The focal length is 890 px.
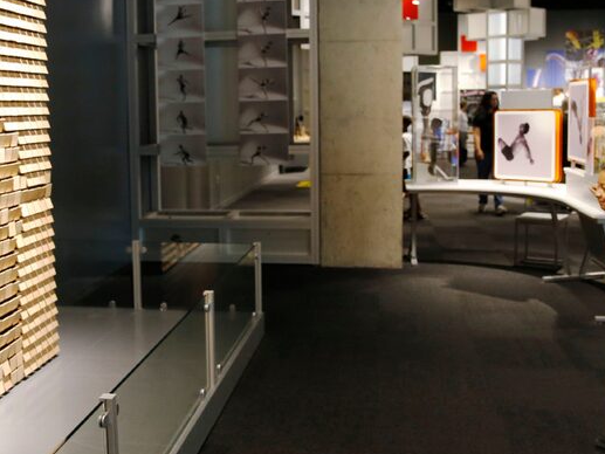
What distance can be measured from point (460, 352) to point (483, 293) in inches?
67.5

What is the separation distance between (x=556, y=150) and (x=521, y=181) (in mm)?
431

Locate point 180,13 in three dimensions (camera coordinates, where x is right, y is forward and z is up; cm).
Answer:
(-110, 793, 192)

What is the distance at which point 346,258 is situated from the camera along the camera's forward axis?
803 cm

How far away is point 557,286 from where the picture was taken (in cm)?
704

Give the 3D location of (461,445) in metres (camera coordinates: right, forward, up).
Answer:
(0.68, 3.82, -0.94)

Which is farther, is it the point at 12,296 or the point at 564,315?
the point at 564,315

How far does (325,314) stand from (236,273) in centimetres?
156

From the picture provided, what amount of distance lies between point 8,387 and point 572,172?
15.4 feet

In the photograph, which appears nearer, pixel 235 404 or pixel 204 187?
pixel 235 404

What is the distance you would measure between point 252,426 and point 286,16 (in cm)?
475

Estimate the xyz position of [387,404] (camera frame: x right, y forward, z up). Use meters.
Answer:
(0.42, 4.35, -0.87)

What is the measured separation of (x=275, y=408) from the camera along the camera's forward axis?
14.0 feet

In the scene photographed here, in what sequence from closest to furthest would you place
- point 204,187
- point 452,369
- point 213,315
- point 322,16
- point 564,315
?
point 213,315 < point 452,369 < point 564,315 < point 322,16 < point 204,187

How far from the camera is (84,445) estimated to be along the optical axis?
2381 mm

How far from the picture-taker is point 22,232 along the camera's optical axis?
438 cm

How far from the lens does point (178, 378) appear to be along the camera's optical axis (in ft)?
11.3

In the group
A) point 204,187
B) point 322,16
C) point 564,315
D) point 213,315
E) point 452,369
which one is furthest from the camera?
point 204,187

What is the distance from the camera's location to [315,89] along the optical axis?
25.9 feet

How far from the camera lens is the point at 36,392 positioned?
4.34 m

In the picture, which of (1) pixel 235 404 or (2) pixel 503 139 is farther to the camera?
(2) pixel 503 139

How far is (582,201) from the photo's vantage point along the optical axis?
21.3ft

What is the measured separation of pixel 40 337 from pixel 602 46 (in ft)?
78.4
